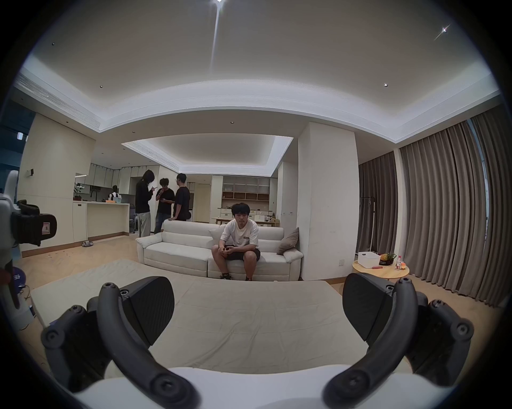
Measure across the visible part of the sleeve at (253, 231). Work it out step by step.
Real span: about 27.7 cm
Edges: (253, 244), (254, 222)
Span in pixels = sqrt((254 - 253)^2 + (244 - 222)^2) = 22 px
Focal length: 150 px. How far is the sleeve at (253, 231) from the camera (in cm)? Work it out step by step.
Distance from the camera = focal length * real span / span in pixels = 150 * 27.7 / 22 = 188.9 cm
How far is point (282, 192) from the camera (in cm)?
398.6
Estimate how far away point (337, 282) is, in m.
1.879
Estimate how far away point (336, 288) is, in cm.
175.4
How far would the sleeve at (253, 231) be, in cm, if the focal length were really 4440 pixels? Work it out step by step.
Distance from the camera = focal length * real span / span in pixels = 4440 * 27.7 / 22 = 5590.4 cm
